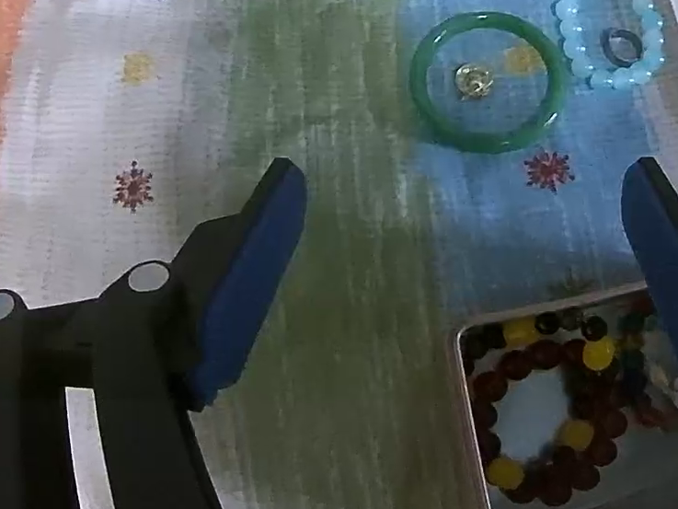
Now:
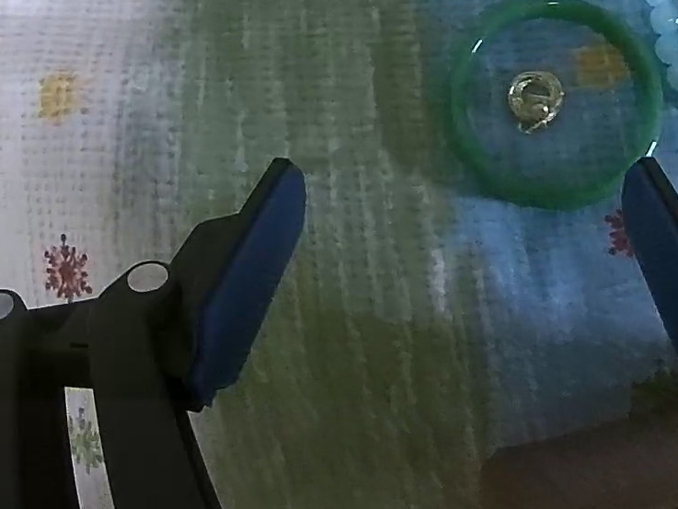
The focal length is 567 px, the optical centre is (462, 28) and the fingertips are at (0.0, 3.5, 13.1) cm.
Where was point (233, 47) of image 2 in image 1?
[268, 43]
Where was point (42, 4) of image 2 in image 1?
[123, 7]
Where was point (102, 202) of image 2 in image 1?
[169, 137]
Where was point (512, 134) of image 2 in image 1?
[458, 103]
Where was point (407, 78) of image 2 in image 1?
[387, 66]
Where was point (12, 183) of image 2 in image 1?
[94, 130]
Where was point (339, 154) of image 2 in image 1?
[338, 113]
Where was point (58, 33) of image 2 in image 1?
[137, 28]
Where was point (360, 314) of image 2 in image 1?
[347, 213]
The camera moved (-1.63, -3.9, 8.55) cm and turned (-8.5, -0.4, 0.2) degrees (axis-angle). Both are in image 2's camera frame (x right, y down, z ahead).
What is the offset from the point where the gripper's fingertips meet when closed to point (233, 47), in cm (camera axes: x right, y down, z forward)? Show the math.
Same point in image 1: (268, 43)
Lens distortion: small
With the camera's turn undone = (268, 43) rotated by (8.5, 0.4, -0.2) degrees = (271, -41)
Disparity in y = -41 − 47 = -88 px
Pixels from centre = -41 − 28 = -69 px
Depth = (focal length × move down − pixels from centre × move ahead) ÷ disparity = (567 × (-3.9) − (-69) × 8.55) ÷ (-88) = (-2211.3 − (-589.95)) ÷ (-88) = -1621.35 ÷ (-88) = 18.4 cm
Right of the camera ≈ -7.9 cm
Down from the camera ≈ 0.7 cm
From the fingertips = (right, down, depth) − fingertips = (-7.9, 0.7, 18.4) − (0.0, 3.5, 13.1) = (-7.9, -2.8, 5.3) cm
Would closing now pinch that exact spot? no
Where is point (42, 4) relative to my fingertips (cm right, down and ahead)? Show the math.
Same point in image 1: (123, 7)
Lens distortion: too large to triangulate
Depth ≈ 17.3 cm
Right of the camera ≈ -16.1 cm
Down from the camera ≈ -0.9 cm
From the fingertips = (right, down, depth) − fingertips = (-16.1, -0.9, 17.3) − (0.0, 3.5, 13.1) = (-16.1, -4.4, 4.2) cm
Would closing now pinch that exact spot? no
